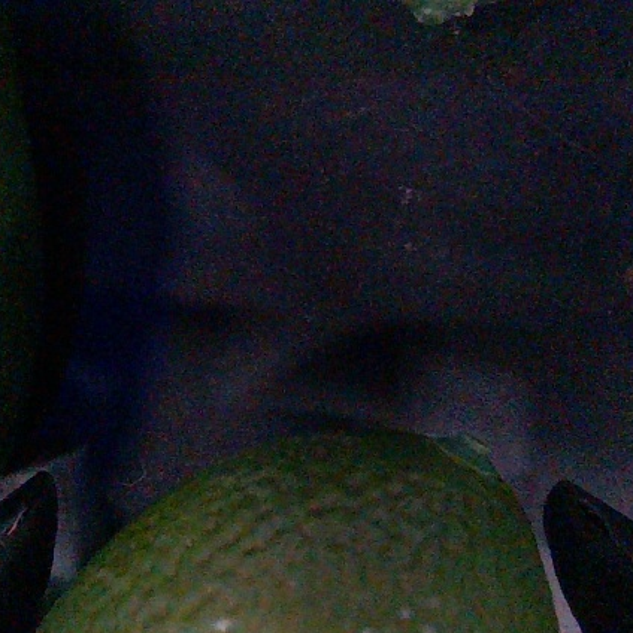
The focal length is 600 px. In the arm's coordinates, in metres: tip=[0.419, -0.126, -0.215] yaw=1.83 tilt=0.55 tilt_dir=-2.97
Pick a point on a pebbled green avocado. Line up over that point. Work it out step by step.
Pebbled green avocado: at (296, 582)
Where the gripper would land: (298, 498)
Gap right in the image ≈ -0.006 m
Gap up in the image ≈ 0.000 m
Image right, in the arm's axes = (cos(yaw), sin(yaw)) = (cos(1.83), sin(1.83)) = (-0.256, 0.967)
Image up, in the arm's axes = (-sin(yaw), cos(yaw)) = (-0.967, -0.256)
Move = gap right × image right + gap up × image up = -0.006 × (-0.256, 0.967) + 0.000 × (-0.967, -0.256) = (0.002, -0.006) m
New position = tip + move = (0.419, -0.126) + (0.002, -0.006) = (0.421, -0.132) m
Length of the move = √(0.002² + (-0.006)²) = 0.006 m
Lined up before moving (within 0.02 m)? 0.006 < 0.02, so yes
